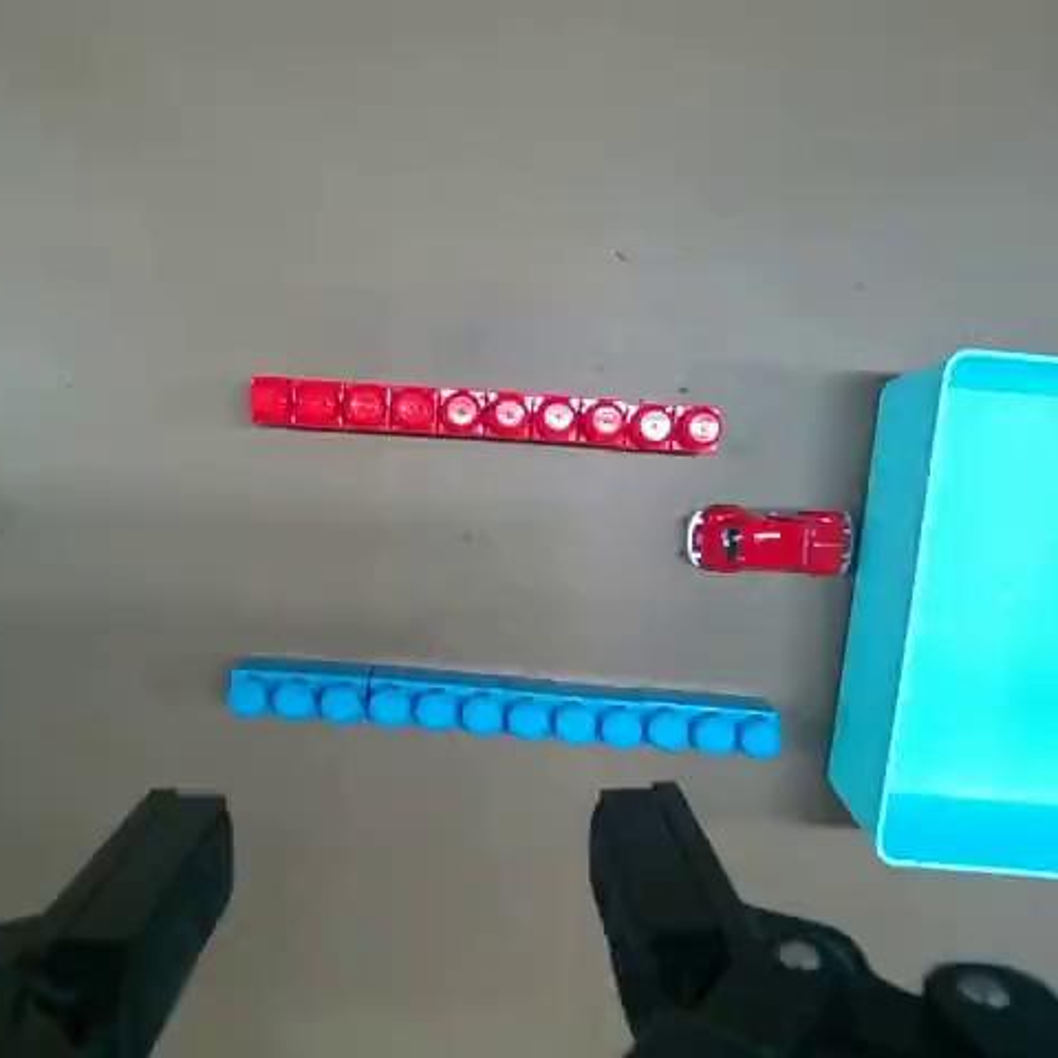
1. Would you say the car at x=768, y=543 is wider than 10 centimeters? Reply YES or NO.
NO
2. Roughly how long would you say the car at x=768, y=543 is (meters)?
0.112 meters
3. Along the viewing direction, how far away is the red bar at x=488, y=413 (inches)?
21.5 inches
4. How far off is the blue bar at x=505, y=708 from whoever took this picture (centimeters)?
55.8 centimeters
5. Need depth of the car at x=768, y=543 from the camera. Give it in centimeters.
58.9 centimeters
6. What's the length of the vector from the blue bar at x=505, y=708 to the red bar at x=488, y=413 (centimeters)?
19.2 centimeters
